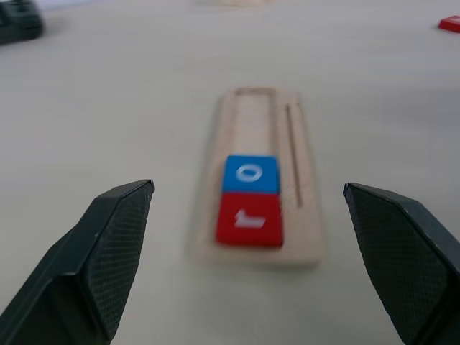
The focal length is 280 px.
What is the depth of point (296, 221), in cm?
15.8
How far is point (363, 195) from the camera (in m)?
0.09
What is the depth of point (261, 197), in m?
0.16
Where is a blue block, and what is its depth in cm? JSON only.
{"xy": [248, 174], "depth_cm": 17.8}
